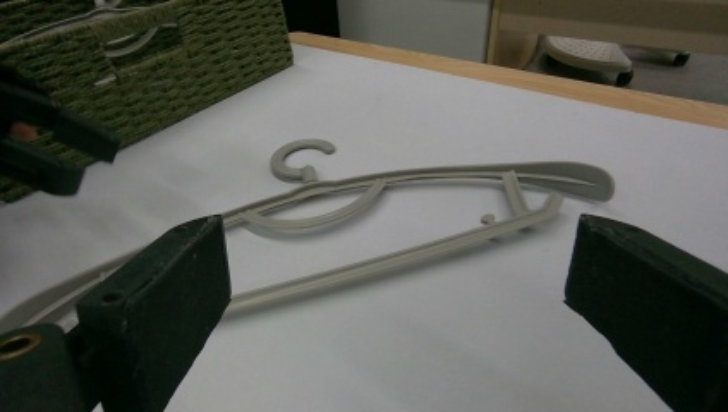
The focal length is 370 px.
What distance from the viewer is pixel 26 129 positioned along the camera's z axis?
10.29 inches

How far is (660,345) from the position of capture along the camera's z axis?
0.071 metres

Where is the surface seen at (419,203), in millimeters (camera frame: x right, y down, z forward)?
(45, -2, 297)

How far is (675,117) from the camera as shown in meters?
0.373

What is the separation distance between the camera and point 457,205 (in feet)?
0.958

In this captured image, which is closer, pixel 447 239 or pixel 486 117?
pixel 447 239

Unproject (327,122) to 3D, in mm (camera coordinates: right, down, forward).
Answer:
(-40, -91, 408)

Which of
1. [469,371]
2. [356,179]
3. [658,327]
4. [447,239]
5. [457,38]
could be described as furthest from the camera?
[457,38]

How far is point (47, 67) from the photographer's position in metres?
0.336

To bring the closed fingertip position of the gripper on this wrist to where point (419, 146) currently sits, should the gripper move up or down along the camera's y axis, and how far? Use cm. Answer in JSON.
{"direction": "up", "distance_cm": 6.2}

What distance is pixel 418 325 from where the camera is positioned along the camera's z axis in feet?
0.720

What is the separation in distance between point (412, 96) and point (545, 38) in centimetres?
164.1

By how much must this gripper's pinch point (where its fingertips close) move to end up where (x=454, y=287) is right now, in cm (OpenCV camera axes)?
(4.9, 4.5, 12.4)

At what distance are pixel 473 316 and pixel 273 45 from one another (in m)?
0.443

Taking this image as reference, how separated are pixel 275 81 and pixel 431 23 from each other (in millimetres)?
1184

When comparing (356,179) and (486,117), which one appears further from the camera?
(486,117)

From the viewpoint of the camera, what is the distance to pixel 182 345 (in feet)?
0.231

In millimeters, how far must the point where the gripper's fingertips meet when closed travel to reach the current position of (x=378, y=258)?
149

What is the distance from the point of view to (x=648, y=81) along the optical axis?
1575mm

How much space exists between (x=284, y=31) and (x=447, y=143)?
0.303m

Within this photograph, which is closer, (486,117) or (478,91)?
(486,117)

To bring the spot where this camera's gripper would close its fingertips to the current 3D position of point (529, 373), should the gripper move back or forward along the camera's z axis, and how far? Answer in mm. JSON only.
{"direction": "forward", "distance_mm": 80}

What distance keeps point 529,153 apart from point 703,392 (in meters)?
0.293

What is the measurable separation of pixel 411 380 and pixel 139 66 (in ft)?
1.324

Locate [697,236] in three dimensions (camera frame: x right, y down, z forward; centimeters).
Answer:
(22.3, 2.0, 24.7)

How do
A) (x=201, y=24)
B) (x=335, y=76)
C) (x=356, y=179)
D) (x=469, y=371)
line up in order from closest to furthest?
(x=469, y=371), (x=356, y=179), (x=201, y=24), (x=335, y=76)

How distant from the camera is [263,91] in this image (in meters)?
0.486
